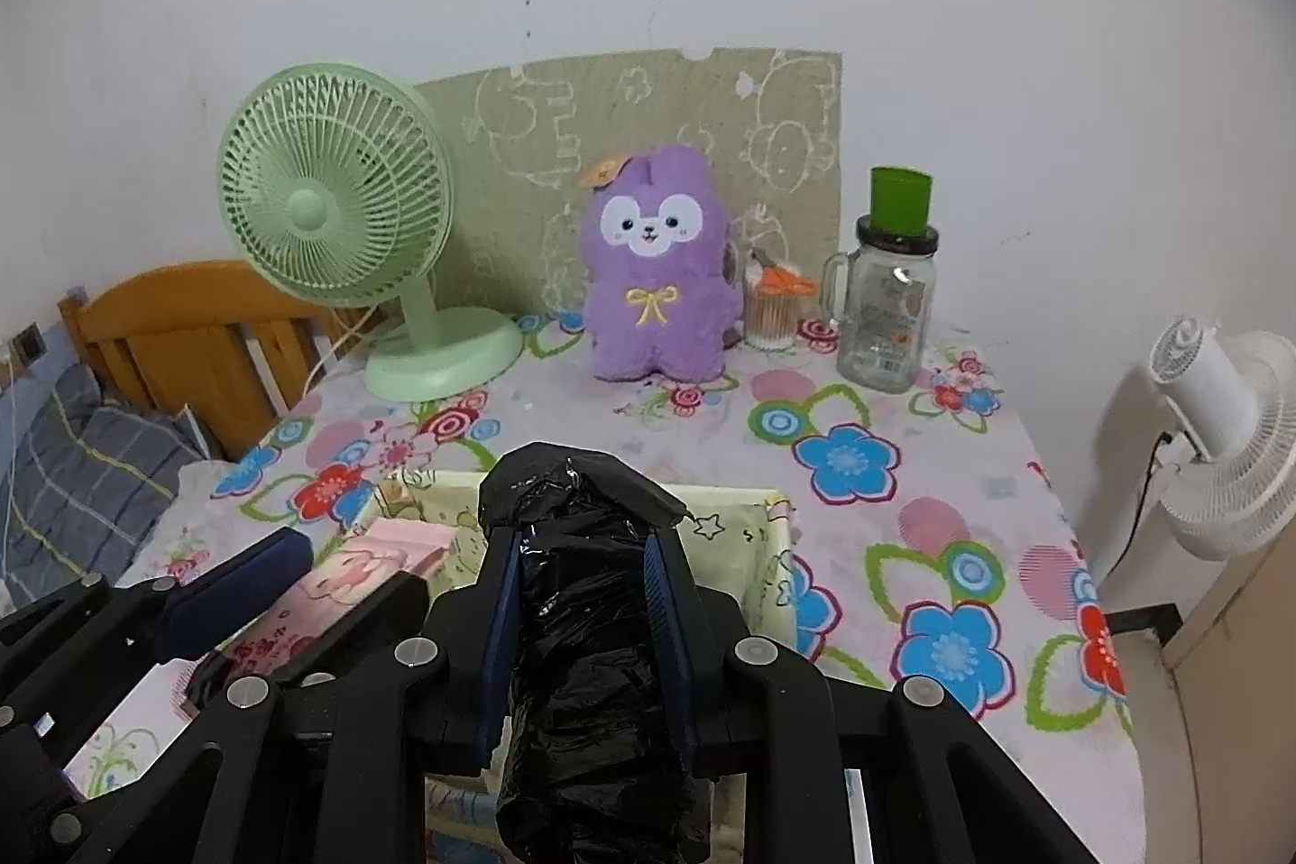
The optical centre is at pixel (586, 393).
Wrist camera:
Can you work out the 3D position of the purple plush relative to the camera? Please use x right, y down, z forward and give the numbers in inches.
(2.5, -3.3, 18.1)
